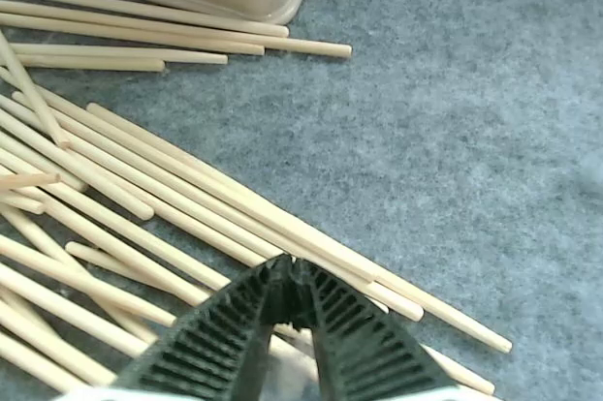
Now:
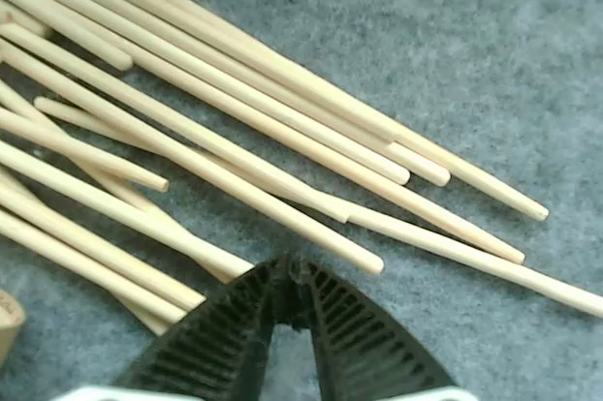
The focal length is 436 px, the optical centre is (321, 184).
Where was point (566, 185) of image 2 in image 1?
[525, 319]
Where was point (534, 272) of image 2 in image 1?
out of view
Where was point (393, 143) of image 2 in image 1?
[372, 283]
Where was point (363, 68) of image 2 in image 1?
[346, 217]
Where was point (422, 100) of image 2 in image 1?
[396, 244]
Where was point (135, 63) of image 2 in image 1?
[155, 213]
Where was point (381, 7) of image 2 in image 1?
[360, 168]
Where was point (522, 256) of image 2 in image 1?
[492, 387]
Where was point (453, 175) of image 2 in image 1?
[426, 311]
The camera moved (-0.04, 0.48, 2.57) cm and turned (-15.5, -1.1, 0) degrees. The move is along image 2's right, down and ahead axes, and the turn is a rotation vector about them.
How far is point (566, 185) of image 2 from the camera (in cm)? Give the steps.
Match in image 1: (525, 319)
Lens distortion: small
With the camera's turn undone = (525, 319) rotated by (15.5, 1.1, 0) degrees = (526, 198)
Shift in x = 526 − 566 = -40 px
Pixels from centre = 526 − 321 = 205 px
Depth = (focal length × move right − pixels from centre × move ahead) ÷ shift = (436 × (-0.04) − 205 × 2.57) ÷ (-40) = (-17.44 − 526.85) ÷ (-40) = -544.29 ÷ (-40) = 13.6 cm
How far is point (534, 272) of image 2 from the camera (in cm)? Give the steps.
Match in image 1: out of view, so can't triangulate
Estimated depth ≈ 13.2 cm
